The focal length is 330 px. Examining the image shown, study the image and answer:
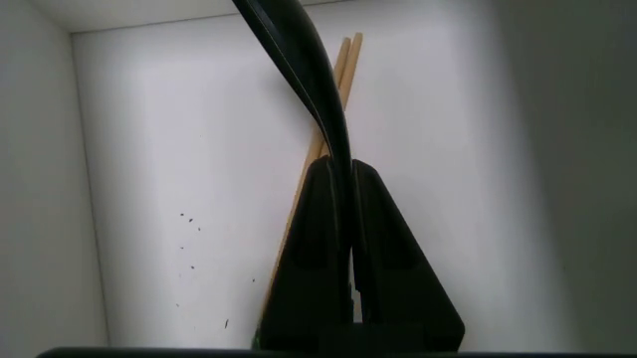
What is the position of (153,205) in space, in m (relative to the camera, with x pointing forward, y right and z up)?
(0.172, -0.087, -0.016)

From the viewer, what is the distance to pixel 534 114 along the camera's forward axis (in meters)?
0.20

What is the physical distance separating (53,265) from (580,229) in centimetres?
26.8

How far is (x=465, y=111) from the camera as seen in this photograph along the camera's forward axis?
0.630 ft

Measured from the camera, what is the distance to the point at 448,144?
18.9 centimetres

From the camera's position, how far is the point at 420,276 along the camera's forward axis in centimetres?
7.5

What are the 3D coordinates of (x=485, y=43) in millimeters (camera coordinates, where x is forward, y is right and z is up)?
(199, 102, 80)

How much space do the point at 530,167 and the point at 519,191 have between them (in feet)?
0.05

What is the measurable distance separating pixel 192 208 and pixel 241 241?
3.1 cm

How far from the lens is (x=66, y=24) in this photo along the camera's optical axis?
0.17m

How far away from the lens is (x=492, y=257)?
18.2cm

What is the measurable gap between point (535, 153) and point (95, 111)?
0.825 ft

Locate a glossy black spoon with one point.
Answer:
(298, 60)

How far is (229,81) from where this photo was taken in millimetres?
182

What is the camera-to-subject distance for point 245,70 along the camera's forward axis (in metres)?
0.18
